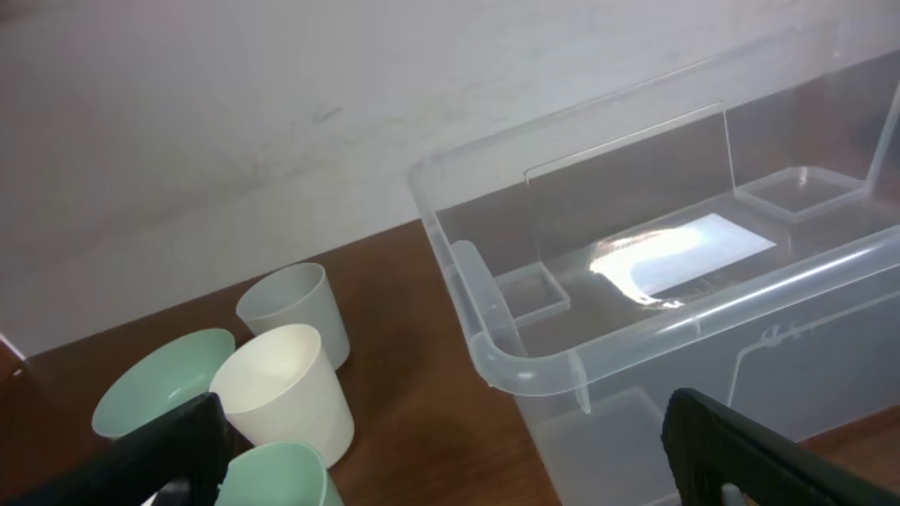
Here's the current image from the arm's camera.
Q: I'd like the distance from the camera to the container at (664, 231). Report lengths in millimetres. Leave out the unit.
A: 429
Q: Sideways, where's the container at (664, 231) compared to the fingertips? Report lengths in millimetres. Leave out the unit. Use signs: + is right.
A: 200
